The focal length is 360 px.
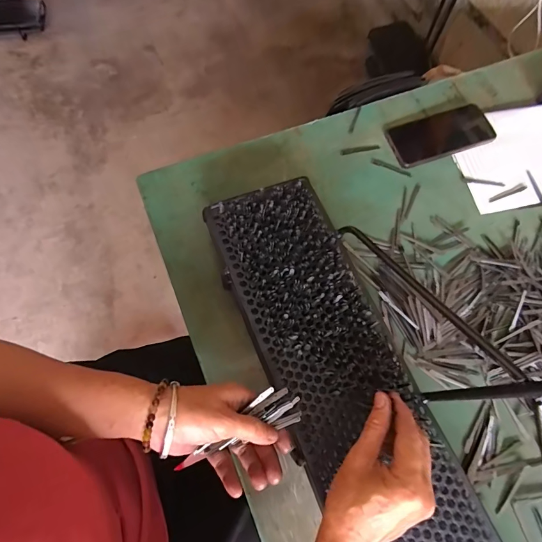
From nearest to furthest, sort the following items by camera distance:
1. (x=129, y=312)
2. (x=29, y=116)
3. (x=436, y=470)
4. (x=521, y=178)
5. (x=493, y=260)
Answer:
1. (x=436, y=470)
2. (x=493, y=260)
3. (x=521, y=178)
4. (x=129, y=312)
5. (x=29, y=116)

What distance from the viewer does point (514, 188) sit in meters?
0.56

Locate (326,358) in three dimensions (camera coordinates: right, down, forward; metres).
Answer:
(0.061, 0.095, 0.388)

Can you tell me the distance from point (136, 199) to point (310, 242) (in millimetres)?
972

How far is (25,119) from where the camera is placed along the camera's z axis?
134.3cm

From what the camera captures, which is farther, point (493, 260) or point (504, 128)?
point (504, 128)

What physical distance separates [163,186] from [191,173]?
1.83 inches

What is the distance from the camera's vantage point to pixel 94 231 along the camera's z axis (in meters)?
1.19

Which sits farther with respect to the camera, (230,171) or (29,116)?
(29,116)

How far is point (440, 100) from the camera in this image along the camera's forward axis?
62.8cm

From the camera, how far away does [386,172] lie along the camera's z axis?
56.6 cm

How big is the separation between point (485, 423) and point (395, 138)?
1.421 ft

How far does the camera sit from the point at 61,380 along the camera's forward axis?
304 millimetres

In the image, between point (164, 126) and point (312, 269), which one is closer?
point (312, 269)

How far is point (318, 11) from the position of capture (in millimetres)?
1608

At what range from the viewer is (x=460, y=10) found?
115.7 cm

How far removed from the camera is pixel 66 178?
4.134 feet

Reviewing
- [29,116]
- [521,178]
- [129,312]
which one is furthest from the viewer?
[29,116]

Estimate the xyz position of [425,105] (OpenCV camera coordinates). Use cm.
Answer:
(26.7, -28.5, 61.8)

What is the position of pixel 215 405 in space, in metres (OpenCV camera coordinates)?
(-0.048, 0.117, 0.313)

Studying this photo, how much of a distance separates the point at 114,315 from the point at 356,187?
86.1cm

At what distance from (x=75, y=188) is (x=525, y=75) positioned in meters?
1.27

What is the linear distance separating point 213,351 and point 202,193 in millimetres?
238
